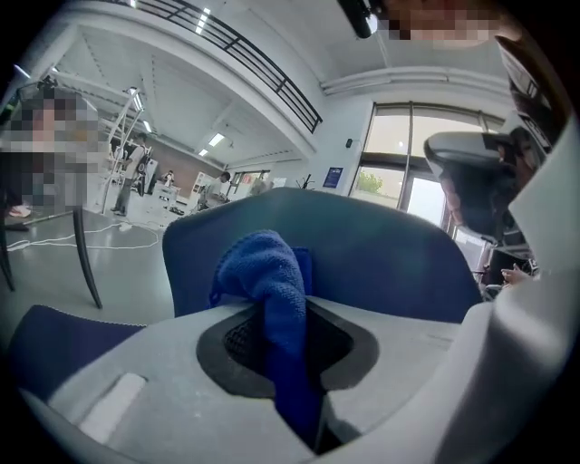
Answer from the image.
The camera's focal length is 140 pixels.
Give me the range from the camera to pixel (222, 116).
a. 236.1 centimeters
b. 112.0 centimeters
a. 236.1 centimeters
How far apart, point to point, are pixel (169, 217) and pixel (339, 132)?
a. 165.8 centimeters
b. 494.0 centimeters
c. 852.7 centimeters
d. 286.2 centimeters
b. 494.0 centimeters
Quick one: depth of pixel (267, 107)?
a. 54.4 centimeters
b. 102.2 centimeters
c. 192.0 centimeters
c. 192.0 centimeters
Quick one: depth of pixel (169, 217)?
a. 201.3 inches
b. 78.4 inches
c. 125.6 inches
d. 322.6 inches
c. 125.6 inches
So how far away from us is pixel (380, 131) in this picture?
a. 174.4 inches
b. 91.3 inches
b. 91.3 inches
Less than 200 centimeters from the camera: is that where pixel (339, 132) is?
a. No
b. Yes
a. No
